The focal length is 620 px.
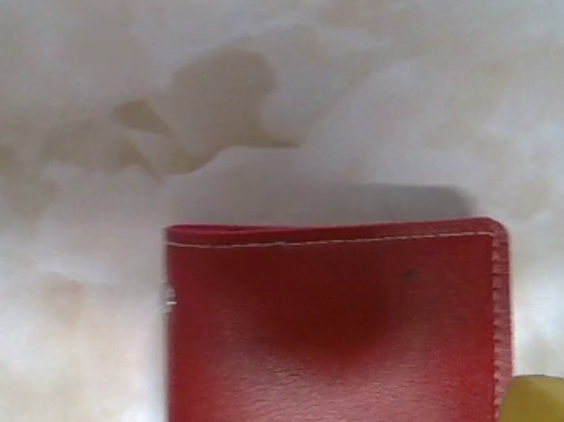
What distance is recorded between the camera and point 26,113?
146 millimetres

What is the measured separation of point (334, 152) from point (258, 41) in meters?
0.032

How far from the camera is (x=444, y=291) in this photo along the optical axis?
5.57 inches

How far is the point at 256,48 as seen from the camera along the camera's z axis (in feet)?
0.489

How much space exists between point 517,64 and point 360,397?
85 mm

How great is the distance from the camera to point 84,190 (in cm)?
14.9

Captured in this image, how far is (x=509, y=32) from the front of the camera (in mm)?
153

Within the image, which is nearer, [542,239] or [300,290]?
[300,290]

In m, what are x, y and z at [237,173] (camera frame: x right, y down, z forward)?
(-0.011, -0.009, 0.152)

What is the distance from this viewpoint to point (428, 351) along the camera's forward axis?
0.142m

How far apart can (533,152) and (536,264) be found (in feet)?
0.088

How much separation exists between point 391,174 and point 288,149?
25 mm

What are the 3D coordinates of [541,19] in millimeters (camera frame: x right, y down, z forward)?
(60, -45, 153)

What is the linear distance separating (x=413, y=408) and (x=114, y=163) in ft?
0.289

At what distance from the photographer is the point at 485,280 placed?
143mm

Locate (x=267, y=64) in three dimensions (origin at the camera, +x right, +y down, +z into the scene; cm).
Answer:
(-0.4, -3.5, 15.0)

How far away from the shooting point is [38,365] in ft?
0.502

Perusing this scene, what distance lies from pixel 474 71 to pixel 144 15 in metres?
0.080

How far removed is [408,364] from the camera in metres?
0.142
